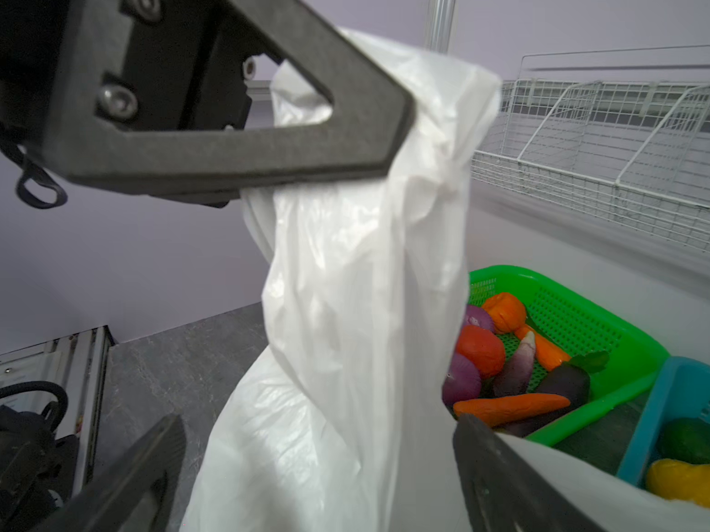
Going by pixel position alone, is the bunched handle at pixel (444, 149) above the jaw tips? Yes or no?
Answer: yes
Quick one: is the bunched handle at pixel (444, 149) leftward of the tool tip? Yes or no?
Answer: no
